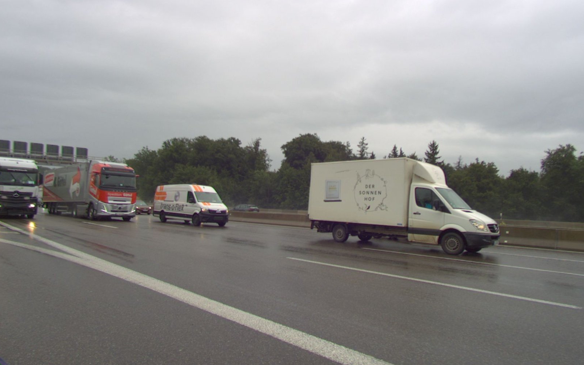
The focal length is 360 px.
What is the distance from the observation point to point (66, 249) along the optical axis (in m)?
9.91

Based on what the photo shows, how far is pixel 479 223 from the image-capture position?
1108cm

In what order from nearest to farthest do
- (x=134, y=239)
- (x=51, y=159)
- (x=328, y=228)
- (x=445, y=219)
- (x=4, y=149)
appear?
(x=445, y=219)
(x=134, y=239)
(x=328, y=228)
(x=4, y=149)
(x=51, y=159)

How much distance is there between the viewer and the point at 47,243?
11293mm

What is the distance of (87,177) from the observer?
80.9 ft

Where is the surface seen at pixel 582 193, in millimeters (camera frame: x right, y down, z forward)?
(61347, 2193, 77303)

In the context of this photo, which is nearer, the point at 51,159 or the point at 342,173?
the point at 342,173

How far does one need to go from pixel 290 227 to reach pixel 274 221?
194 centimetres

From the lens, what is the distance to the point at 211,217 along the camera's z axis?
21765mm

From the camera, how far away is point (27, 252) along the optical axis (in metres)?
9.38

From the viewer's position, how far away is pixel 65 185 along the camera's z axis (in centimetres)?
2823

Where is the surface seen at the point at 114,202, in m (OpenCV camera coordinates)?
(-11.55, 1.27, 23.44)

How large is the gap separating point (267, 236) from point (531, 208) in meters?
81.1

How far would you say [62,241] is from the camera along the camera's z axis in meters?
12.1

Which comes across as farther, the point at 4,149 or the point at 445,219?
the point at 4,149

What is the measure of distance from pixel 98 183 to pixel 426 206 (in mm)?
20258

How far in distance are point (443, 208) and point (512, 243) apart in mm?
6714

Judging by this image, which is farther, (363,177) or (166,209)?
(166,209)

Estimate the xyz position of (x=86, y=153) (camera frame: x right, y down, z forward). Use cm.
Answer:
(-3166, -439, 5567)

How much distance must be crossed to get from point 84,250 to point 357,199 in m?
9.00

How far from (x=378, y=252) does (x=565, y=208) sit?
84.0 metres

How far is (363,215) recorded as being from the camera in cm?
1329

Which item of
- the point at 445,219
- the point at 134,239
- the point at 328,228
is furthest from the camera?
the point at 328,228
